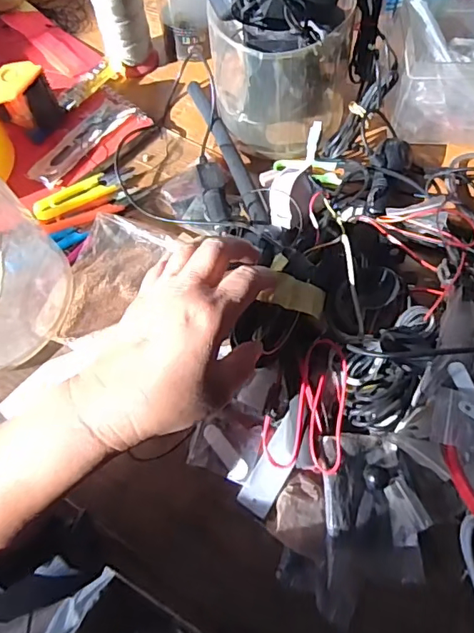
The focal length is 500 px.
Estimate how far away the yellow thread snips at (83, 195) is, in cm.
45.8
